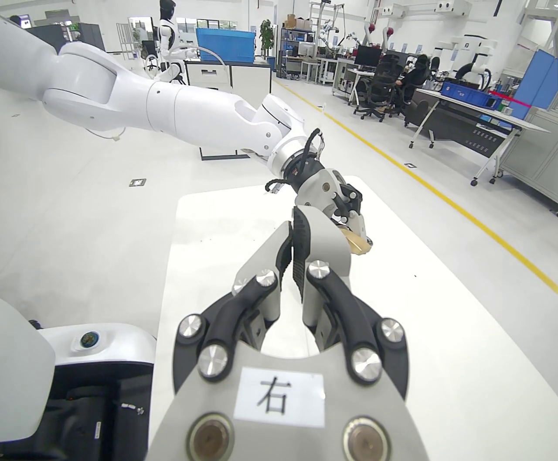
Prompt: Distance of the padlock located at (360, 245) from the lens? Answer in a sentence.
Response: Seen from the camera, the padlock located at (360, 245) lies at a depth of 253 millimetres.

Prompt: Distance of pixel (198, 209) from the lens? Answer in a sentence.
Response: Seen from the camera, pixel (198, 209) lies at a depth of 588 millimetres.

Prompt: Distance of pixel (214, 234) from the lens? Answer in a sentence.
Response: Seen from the camera, pixel (214, 234) lies at a depth of 516 millimetres.

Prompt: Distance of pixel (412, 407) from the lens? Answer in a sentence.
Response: Seen from the camera, pixel (412, 407) lies at a depth of 269 millimetres.

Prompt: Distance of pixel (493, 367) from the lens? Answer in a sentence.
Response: Seen from the camera, pixel (493, 367) lies at a depth of 300 millimetres.

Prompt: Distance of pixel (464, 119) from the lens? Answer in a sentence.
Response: Seen from the camera, pixel (464, 119) lies at a depth of 2479 millimetres.

